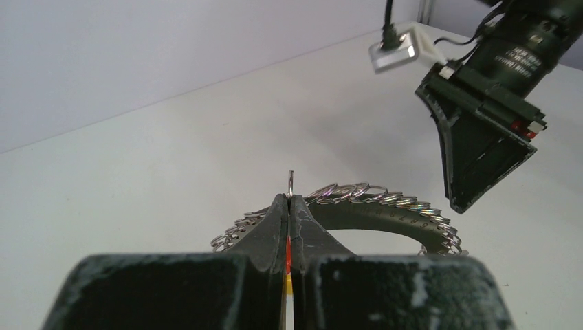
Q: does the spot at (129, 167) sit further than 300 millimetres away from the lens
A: Yes
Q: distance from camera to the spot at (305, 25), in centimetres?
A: In camera coordinates, the spot at (305, 25) has a depth of 71.9 centimetres.
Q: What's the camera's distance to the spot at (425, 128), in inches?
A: The range from the camera to the spot at (425, 128) is 19.3 inches.
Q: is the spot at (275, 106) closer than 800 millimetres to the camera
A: Yes
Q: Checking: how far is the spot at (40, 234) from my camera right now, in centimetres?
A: From the lens, the spot at (40, 234) is about 39.9 centimetres away.
